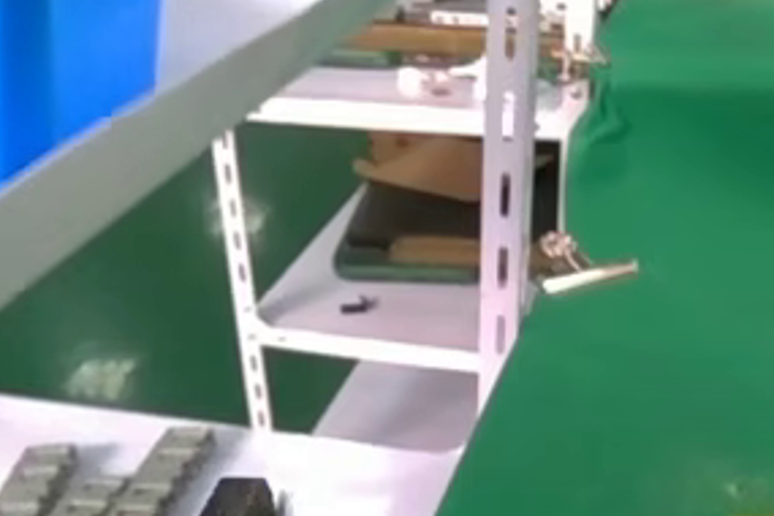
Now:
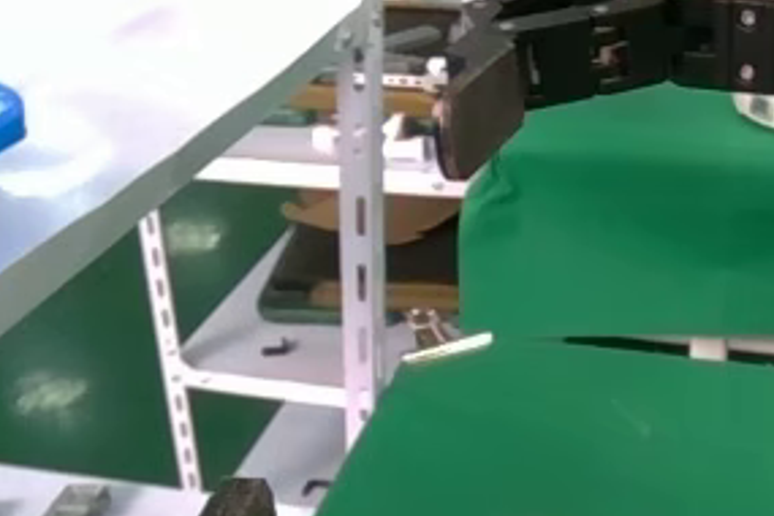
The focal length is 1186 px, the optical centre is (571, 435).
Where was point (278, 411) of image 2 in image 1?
[351, 373]
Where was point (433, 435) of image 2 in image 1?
[587, 367]
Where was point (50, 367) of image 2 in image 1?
[114, 333]
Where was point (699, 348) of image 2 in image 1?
out of view
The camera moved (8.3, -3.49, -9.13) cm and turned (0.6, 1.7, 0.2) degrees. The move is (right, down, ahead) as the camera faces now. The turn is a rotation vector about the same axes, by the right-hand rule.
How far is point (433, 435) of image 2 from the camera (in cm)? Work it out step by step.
In image 1: (587, 367)
Lens distortion: small
With the camera's turn undone = (587, 367) rotated by (-0.6, -1.7, -0.2) degrees = (552, 379)
Shift in x = 552 - 433 = 119 px
Pixels from centre = 552 - 571 = -19 px
Depth = (focal length * move right - pixels from centre * move ahead) / shift = (1186 * 8.3 - (-19) * (-9.13)) / 119 = (9843.8 - 173.47) / 119 = 9670.33 / 119 = 81.3 cm
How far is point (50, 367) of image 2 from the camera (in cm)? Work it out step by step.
In image 1: (114, 333)
Lens distortion: small
With the camera's turn undone = (114, 333) rotated by (-0.6, -1.7, -0.2) degrees = (73, 346)
Shift in x = 73 - 50 = 23 px
Pixels from centre = 73 - 571 = -498 px
Depth = (focal length * move right - pixels from centre * move ahead) / shift = (1186 * 8.3 - (-498) * (-9.13)) / 23 = (9843.8 - 4546.74) / 23 = 5297.06 / 23 = 230.3 cm
